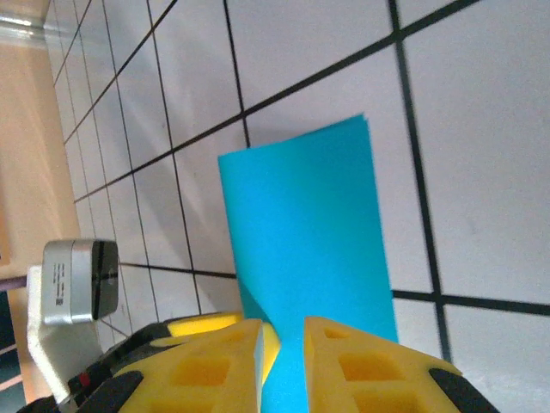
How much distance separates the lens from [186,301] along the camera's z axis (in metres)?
0.299

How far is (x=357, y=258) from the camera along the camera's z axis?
6.06 inches

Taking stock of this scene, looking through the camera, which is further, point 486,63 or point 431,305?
point 431,305

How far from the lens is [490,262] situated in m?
0.114

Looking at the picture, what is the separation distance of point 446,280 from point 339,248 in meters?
0.049

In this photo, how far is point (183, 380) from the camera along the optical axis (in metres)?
0.069

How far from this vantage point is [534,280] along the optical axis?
0.344ft

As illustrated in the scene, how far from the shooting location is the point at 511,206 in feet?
0.351

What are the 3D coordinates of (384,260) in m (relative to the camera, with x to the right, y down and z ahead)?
(0.047, 0.021, 0.144)

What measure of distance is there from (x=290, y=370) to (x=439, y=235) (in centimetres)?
10.9

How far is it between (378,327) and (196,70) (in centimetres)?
19.8

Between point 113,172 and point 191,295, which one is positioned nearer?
point 191,295

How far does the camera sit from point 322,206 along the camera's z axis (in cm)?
16.3

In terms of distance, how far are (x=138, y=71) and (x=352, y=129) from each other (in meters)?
0.240

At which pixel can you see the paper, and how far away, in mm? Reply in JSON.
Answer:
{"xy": [309, 224], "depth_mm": 169}

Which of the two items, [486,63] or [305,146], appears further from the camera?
[305,146]

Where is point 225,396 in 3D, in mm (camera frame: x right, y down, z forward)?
(-8, 31, 57)

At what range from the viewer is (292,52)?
0.166m
